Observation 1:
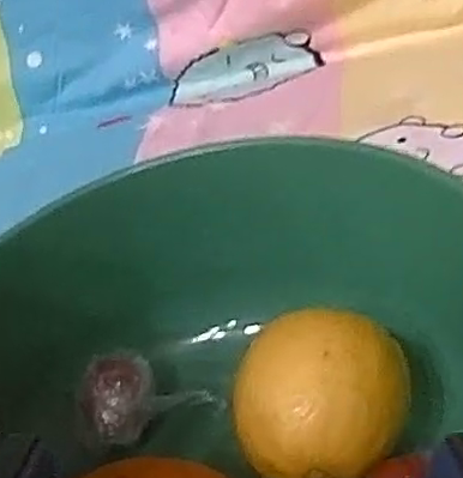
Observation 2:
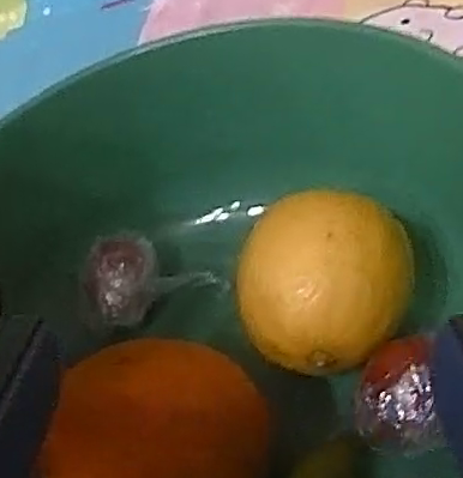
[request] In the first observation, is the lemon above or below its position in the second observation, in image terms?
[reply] below
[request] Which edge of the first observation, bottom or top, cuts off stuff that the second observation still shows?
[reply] bottom
